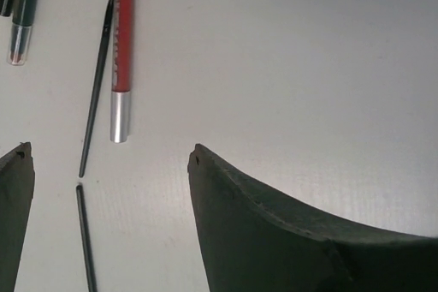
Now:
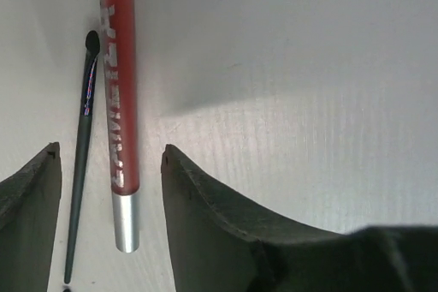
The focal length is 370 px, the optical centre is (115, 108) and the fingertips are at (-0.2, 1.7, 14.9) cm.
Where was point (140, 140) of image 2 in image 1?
[133, 56]
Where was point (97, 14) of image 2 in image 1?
out of view
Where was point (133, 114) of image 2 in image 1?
[128, 35]
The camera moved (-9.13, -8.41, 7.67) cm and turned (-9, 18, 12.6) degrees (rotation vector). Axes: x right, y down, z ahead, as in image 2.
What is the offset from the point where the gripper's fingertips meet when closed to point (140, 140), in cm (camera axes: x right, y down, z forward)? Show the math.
Same point in image 1: (133, 56)
Lens distortion: small
Corrected for the turn = (133, 56) rotated by (9, -18, -12.6) degrees = (-6, 2)
Shift in x = -6 - 140 = -146 px
Pixels from centre = -6 - 115 = -121 px
Depth = (focal length * move right - pixels from centre * move ahead) / shift = (370 * (-9.13) - (-121) * 7.67) / (-146) = (-3378.1 - (-928.07)) / (-146) = -2450.03 / (-146) = 16.8 cm
Right of the camera = (x - centre x) * depth / focal length = (140 - 115) * 16.8 / 370 = 1.1 cm
Down from the camera = (y - centre y) * depth / focal length = (140 - 108) * 16.8 / 370 = 1.5 cm
Offset = (right, down, depth) - fingertips = (1.1, 1.5, 16.8) - (-0.2, 1.7, 14.9) = (1.3, -0.2, 1.9) cm
Between the fingers? maybe
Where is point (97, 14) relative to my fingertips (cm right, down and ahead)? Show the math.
Same point in image 1: out of view, so can't triangulate
Depth by eye ≈ 14.6 cm
Right of the camera = (x - centre x) * depth / focal length = (97 - 115) * 14.6 / 370 = -0.7 cm
Down from the camera = (y - centre y) * depth / focal length = (14 - 108) * 14.6 / 370 = -3.7 cm
Offset = (right, down, depth) - fingertips = (-0.7, -3.7, 14.6) - (-0.2, 1.7, 14.9) = (-0.5, -5.4, -0.3) cm
Between the fingers? no
